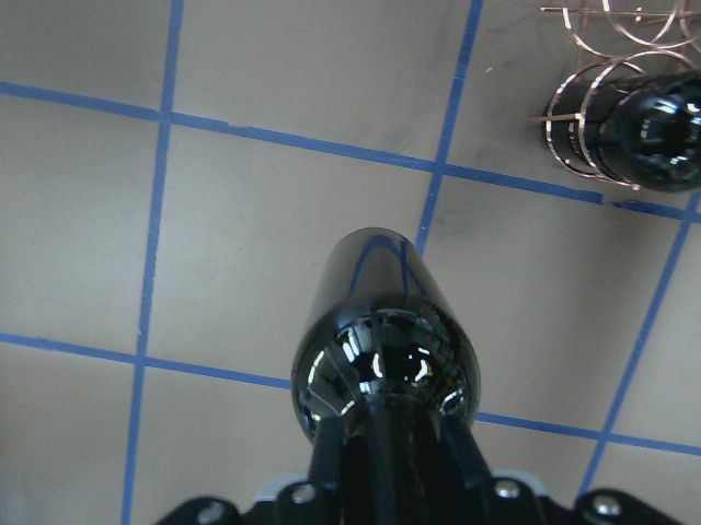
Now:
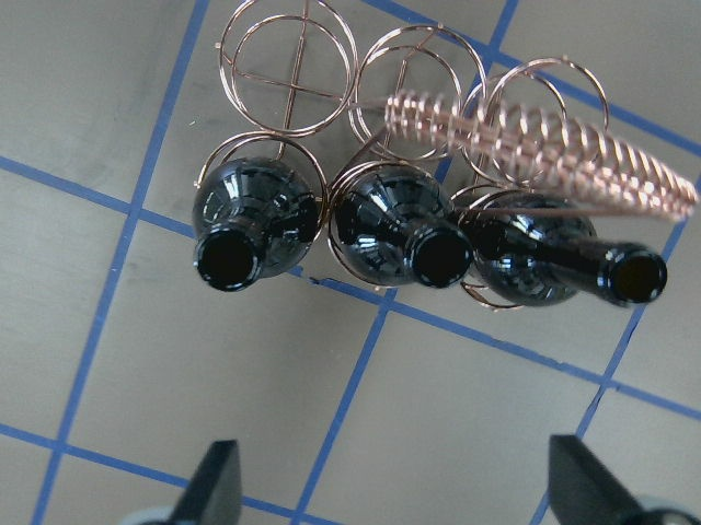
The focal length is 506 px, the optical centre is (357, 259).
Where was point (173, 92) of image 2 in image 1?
[469, 42]
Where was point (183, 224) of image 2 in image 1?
[487, 172]
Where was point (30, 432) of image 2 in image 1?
hidden
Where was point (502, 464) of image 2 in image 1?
out of view
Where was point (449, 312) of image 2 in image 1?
out of view
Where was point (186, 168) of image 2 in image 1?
[486, 116]
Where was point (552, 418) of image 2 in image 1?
out of view
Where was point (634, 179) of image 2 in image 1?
out of view
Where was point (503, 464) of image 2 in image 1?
out of view
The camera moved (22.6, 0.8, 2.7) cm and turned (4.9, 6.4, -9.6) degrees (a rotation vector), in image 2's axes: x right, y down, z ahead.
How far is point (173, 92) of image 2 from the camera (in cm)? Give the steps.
In image 1: (469, 42)
Lens distortion: small
Without the rotation = (469, 42) rotated by (-4.9, -6.4, 9.6) degrees = (438, 111)
Parallax in x = 438 - 173 = 265 px
Pixels from centre = 438 - 357 = 81 px
Depth = (focal length × move right - pixels from centre × move ahead) / parallax = (506 × 22.6 - 81 × 2.7) / 265 = (11435.6 - 218.7) / 265 = 11216.9 / 265 = 42.3 cm
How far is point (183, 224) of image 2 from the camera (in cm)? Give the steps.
In image 1: (487, 172)
Lens distortion: small
Without the rotation = (487, 172) rotated by (-4.9, -6.4, 9.6) degrees = (436, 235)
Parallax in x = 436 - 183 = 253 px
Pixels from centre = 436 - 357 = 79 px
Depth = (focal length × move right - pixels from centre × move ahead) / parallax = (506 × 22.6 - 79 × 2.7) / 253 = (11435.6 - 213.3) / 253 = 11222.3 / 253 = 44.4 cm
